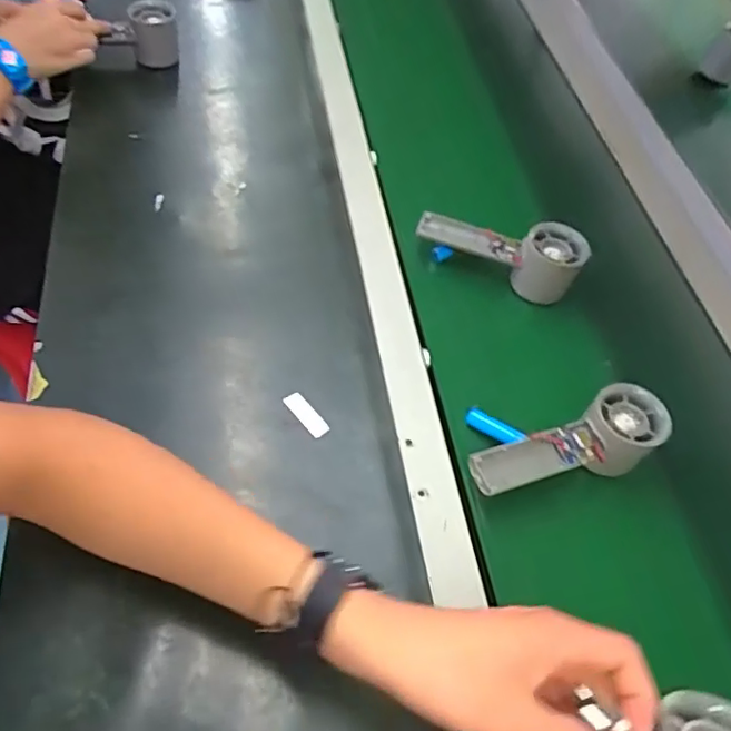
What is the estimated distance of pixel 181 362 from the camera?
21.23 inches

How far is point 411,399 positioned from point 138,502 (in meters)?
0.27

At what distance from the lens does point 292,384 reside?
0.55 m

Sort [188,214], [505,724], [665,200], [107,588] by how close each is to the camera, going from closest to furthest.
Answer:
[505,724]
[107,588]
[188,214]
[665,200]

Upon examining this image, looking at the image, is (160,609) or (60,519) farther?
(160,609)

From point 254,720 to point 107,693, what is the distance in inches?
3.70

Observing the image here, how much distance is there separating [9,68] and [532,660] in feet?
2.38

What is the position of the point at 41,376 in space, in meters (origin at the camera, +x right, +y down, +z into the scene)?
(-0.272, 0.009, 0.516)

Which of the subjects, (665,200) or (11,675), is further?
(665,200)

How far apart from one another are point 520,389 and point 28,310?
2.127ft

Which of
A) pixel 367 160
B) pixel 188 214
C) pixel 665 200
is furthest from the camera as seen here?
pixel 665 200

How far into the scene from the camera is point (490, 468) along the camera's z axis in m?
0.50

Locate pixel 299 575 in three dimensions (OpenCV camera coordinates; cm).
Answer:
(-3.7, 11.8, 34.9)

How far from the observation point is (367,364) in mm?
564

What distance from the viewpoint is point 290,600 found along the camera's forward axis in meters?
0.34

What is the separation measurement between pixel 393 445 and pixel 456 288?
231 mm

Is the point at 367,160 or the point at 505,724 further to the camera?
the point at 367,160

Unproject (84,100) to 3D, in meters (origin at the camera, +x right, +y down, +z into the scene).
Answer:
(-0.336, -0.314, 0.759)

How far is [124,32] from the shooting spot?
768 millimetres

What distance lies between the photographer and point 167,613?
419 millimetres

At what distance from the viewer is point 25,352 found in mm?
860

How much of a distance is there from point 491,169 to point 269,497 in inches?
61.49

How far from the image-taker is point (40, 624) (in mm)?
395
